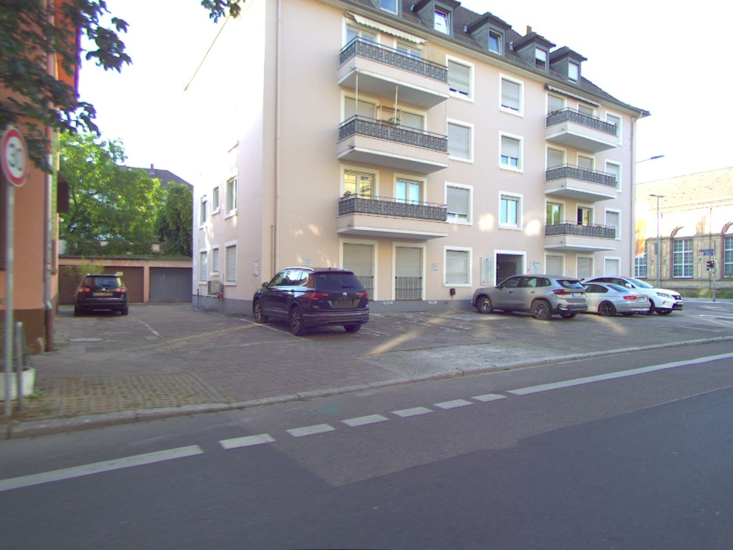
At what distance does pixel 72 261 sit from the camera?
23.1 meters

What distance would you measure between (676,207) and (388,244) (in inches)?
2005

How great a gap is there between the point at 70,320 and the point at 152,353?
239 inches

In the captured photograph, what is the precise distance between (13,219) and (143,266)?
61.9 ft

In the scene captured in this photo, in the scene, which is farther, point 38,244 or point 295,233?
point 295,233

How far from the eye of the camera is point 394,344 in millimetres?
9793

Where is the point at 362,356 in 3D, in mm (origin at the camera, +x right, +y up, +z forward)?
(-79, -1495, 8624)

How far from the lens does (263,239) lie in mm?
15136

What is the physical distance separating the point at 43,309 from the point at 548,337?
11317mm

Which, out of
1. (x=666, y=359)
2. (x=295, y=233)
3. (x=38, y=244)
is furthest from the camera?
(x=295, y=233)

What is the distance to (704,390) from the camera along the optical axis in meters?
6.63

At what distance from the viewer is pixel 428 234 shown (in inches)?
745

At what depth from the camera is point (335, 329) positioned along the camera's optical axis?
38.3 ft

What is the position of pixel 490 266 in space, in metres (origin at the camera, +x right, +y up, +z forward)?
(5.75, 0.37, 21.41)

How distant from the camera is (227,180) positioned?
18.5m

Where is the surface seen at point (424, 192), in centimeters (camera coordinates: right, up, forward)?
(242, 333, 1912)

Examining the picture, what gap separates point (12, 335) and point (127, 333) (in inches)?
211

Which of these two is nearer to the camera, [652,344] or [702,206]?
[652,344]

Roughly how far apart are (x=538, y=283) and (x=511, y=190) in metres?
6.77

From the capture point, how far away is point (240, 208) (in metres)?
16.6

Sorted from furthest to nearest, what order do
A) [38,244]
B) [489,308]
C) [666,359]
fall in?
[489,308], [666,359], [38,244]

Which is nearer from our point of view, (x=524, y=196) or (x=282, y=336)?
(x=282, y=336)

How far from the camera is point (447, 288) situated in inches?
787
